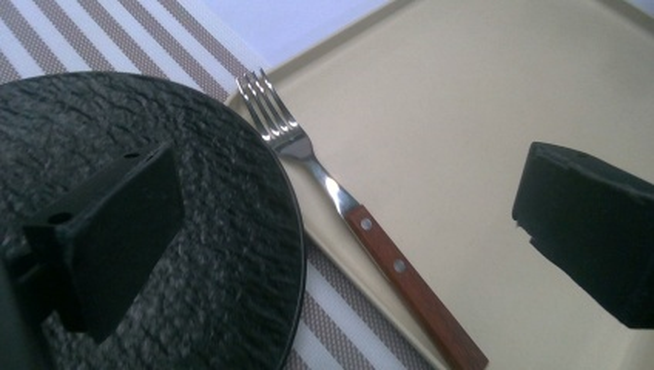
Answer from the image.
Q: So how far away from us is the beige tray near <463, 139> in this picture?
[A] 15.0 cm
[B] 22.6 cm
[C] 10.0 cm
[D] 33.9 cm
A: B
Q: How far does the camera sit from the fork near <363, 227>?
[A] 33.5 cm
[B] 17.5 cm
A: B
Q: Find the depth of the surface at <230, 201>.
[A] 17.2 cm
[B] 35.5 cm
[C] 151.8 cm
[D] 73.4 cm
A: A
